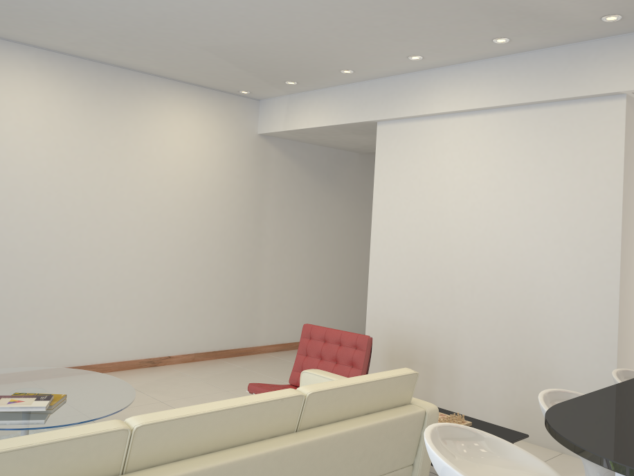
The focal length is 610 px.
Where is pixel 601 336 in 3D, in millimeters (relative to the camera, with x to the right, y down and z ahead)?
(2131, 735, 4607)

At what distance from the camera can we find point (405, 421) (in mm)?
3042

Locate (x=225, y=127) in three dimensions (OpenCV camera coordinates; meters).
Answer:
(-1.10, -1.33, 7.33)

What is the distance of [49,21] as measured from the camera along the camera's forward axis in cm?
502

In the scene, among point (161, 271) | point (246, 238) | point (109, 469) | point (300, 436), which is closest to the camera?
point (109, 469)

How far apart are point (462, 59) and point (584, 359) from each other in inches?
106

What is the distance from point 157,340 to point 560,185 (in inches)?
178

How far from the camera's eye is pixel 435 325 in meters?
5.71

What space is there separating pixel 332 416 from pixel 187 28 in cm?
350

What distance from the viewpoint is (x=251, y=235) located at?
7.69m

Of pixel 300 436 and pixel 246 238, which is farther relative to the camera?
pixel 246 238

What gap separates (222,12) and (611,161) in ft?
10.3

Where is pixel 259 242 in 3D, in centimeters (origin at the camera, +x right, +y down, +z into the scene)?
(-73, 6, 777)

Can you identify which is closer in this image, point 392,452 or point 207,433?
point 207,433

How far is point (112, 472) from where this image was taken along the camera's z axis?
212 cm

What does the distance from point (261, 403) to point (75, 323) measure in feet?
14.4

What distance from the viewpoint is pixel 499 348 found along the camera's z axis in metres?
5.22

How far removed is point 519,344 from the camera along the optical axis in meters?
5.09

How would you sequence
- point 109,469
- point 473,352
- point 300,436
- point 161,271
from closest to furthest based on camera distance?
1. point 109,469
2. point 300,436
3. point 473,352
4. point 161,271

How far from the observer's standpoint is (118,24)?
499cm

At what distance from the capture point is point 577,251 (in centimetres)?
475

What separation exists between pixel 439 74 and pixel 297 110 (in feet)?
6.63

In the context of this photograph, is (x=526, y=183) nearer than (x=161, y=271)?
Yes
